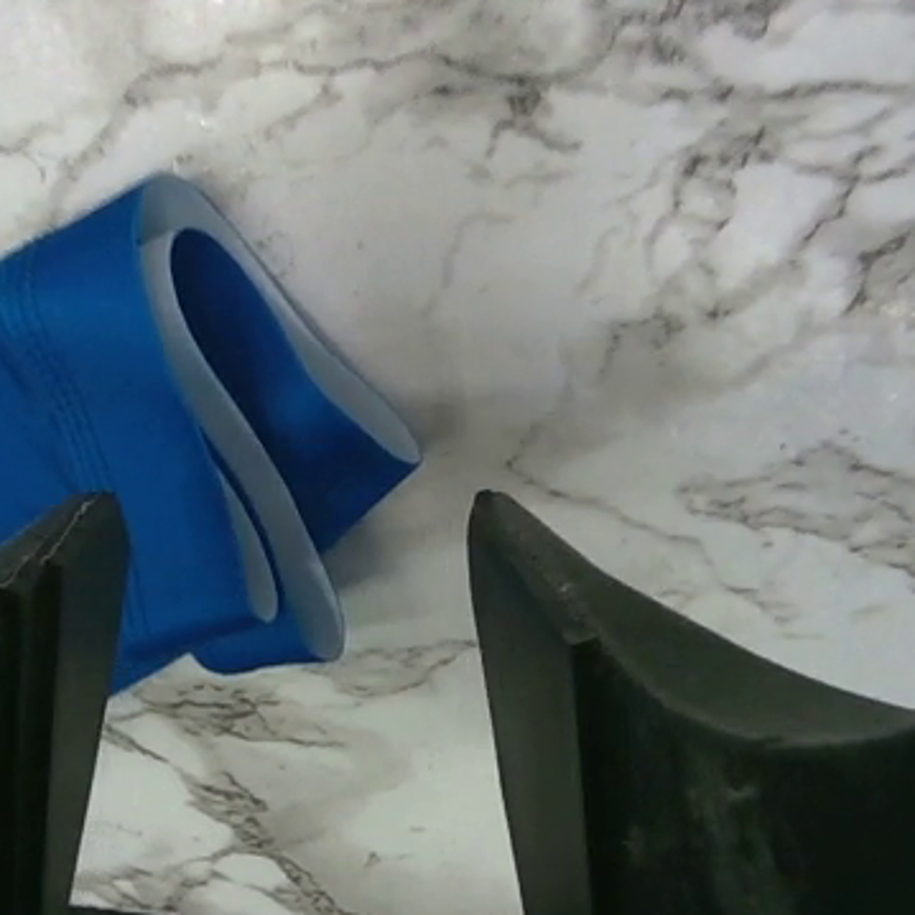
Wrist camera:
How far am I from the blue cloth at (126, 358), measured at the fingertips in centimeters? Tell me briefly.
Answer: Estimated at 4.2 centimeters.
